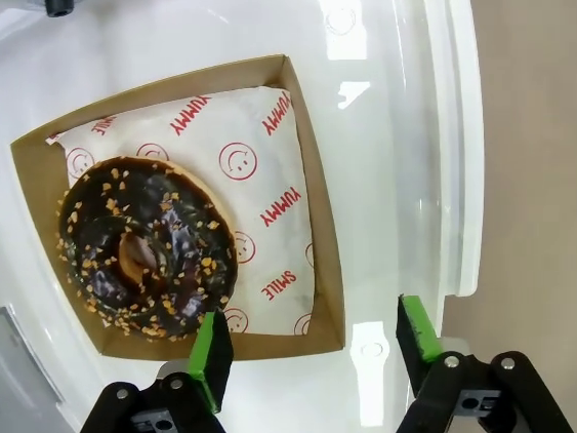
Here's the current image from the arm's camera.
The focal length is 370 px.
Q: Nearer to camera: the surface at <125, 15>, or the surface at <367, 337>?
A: The surface at <125, 15>, it seems.
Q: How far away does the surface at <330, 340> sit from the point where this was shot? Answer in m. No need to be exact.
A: Depth: 0.17 m.
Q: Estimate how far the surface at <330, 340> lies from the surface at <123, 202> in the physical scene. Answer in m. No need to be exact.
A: I'd say 0.11 m.
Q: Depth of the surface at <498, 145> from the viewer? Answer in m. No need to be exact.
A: I'd say 0.16 m.
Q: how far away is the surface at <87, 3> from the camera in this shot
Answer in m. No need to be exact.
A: Looks like 0.13 m.
